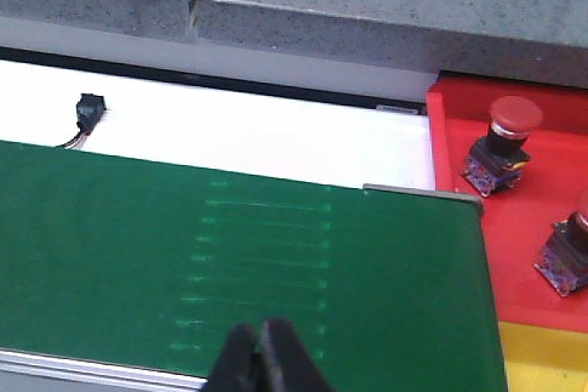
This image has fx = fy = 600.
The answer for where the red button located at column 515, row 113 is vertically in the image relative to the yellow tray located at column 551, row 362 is up.
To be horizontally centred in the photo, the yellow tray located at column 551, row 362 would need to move left.
